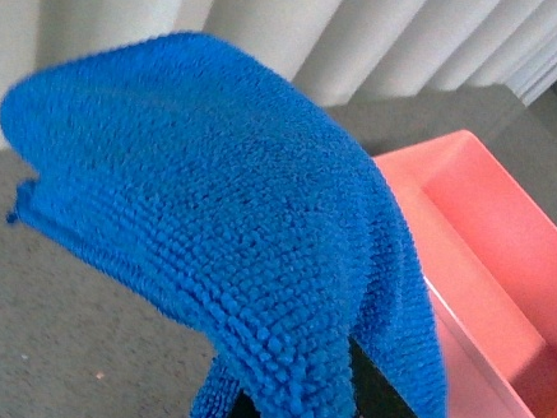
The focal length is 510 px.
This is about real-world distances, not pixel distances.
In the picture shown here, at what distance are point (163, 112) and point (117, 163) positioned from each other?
3.3 cm

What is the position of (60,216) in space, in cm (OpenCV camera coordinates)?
(-4.6, 0.1, 10.4)

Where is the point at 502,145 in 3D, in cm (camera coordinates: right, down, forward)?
(35.9, -10.1, 83.5)

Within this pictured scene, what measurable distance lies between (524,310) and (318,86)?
365 mm

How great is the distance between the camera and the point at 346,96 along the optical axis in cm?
68.3

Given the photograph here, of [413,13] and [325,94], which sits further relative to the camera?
[325,94]

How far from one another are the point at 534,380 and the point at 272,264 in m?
0.561

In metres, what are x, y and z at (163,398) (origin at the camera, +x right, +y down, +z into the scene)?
(-0.089, 0.147, 0.386)

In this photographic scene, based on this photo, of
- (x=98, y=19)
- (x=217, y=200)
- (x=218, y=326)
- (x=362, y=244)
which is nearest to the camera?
(x=218, y=326)

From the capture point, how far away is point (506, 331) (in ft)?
1.854

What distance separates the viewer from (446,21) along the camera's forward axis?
665 mm

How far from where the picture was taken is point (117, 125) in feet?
0.403

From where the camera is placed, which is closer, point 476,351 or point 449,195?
point 476,351

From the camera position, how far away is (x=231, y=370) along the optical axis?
69 millimetres

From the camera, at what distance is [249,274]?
0.076 m

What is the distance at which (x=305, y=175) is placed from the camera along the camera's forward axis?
113 mm

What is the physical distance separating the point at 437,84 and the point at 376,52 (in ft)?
0.760

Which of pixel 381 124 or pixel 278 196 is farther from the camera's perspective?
pixel 381 124

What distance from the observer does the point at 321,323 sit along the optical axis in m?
0.073

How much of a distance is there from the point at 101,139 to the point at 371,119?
2.062ft

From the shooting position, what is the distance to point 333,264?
85 mm

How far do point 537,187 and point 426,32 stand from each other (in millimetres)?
318

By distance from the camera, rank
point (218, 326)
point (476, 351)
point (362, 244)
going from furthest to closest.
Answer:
point (476, 351) > point (362, 244) > point (218, 326)
